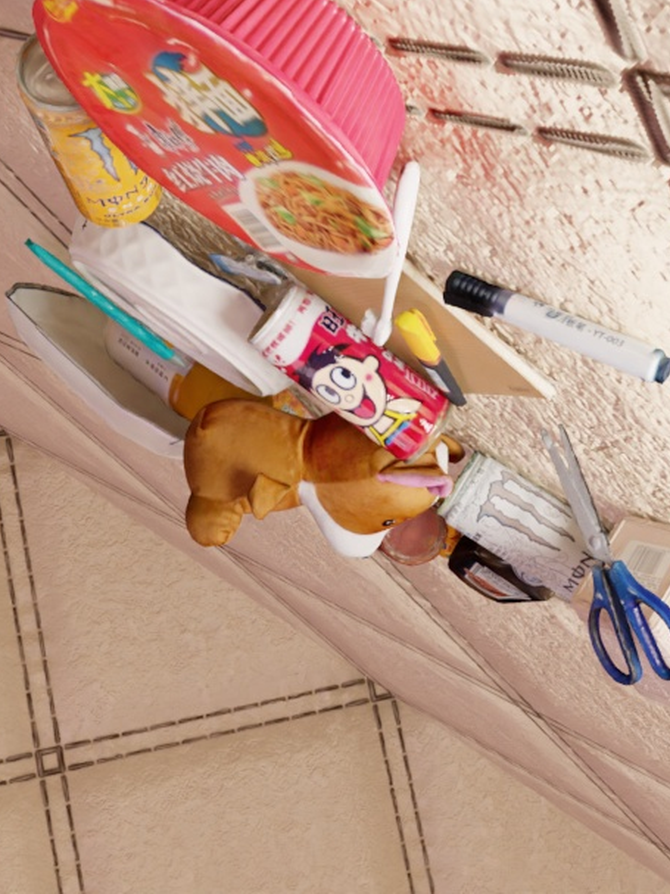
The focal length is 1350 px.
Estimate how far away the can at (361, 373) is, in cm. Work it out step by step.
Opposite edges: (267, 312), (436, 439)
Actual size across the line of sight ≈ 13.6 cm
Apparent size = √((436 − 267)² + (439 − 312)²) = 211 px
Distance from the camera = focal length × actual size ÷ apparent size = 1350 × 13.6 ÷ 211 = 87.0 cm
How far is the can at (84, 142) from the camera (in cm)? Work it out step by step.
Opposite edges: (19, 51), (154, 213)
Actual size across the line of sight ≈ 12.2 cm
Apparent size = √((154 − 19)² + (213 − 51)²) = 211 px
Distance from the camera = focal length × actual size ÷ apparent size = 1350 × 12.2 ÷ 211 = 78.1 cm
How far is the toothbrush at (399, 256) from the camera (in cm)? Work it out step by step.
Opposite edges: (417, 162), (374, 342)
Actual size across the line of sight ≈ 9.8 cm
Apparent size = √((417 − 374)² + (342 − 162)²) = 185 px
Distance from the camera = focal length × actual size ÷ apparent size = 1350 × 9.8 ÷ 185 = 71.5 cm
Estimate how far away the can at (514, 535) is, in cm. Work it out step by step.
Opposite edges: (454, 481), (588, 570)
Actual size across the line of sight ≈ 11.7 cm
Apparent size = √((588 − 454)² + (570 − 481)²) = 161 px
Distance from the camera = focal length × actual size ÷ apparent size = 1350 × 11.7 ÷ 161 = 98.1 cm
